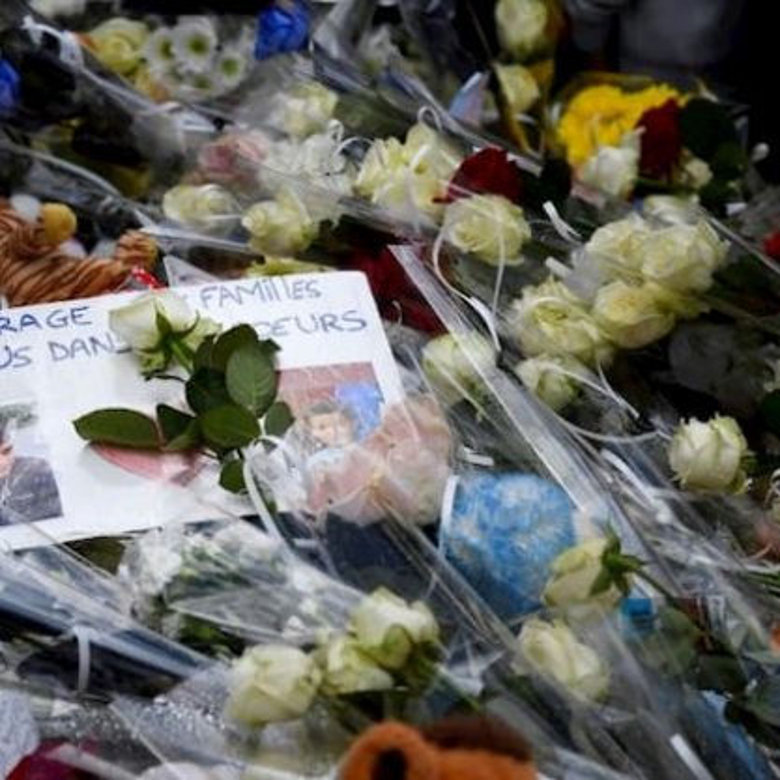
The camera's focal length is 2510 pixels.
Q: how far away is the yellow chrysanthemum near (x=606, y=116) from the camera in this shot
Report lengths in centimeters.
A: Around 185.9 centimeters.
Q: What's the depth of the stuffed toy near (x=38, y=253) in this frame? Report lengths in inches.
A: Roughly 66.3 inches from the viewpoint.
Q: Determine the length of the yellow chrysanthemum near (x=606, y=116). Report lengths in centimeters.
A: That's around 8.9 centimeters.
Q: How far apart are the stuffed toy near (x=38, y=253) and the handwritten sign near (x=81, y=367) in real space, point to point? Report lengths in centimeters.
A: Roughly 17.3 centimeters.
